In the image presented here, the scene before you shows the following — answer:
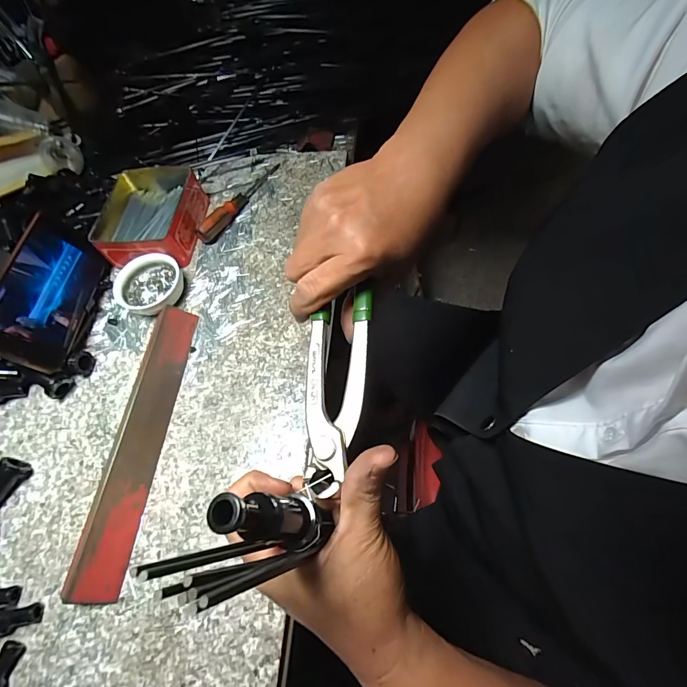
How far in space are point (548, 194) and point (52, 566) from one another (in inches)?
53.81

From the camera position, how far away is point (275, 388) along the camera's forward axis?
1.198 feet

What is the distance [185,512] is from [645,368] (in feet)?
1.12

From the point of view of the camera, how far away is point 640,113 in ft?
0.67

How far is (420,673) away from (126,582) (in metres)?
0.24

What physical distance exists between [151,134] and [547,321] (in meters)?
0.55

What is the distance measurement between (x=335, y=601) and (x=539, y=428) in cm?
16.2

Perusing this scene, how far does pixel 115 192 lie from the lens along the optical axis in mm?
481

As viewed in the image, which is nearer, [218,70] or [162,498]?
[162,498]

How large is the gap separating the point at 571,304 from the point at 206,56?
0.57m

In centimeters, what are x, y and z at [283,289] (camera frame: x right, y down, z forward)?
(-6.6, -6.0, 42.2)

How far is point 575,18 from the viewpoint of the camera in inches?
9.95

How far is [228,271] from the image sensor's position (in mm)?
442

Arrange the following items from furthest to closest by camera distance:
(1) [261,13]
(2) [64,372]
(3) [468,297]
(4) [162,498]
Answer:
(3) [468,297] > (1) [261,13] > (2) [64,372] > (4) [162,498]

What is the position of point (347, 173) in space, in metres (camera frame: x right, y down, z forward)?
(0.002, -0.108, 0.243)

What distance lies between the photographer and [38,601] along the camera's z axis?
306mm

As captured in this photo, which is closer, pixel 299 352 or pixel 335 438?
pixel 335 438

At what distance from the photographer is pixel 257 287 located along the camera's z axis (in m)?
0.43

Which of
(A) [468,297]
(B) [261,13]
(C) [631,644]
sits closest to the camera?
(C) [631,644]

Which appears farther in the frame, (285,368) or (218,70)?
(218,70)

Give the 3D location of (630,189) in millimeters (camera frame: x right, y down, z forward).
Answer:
(165, -89, 220)

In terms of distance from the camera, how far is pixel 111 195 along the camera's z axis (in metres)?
0.48

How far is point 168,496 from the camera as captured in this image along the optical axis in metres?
0.33
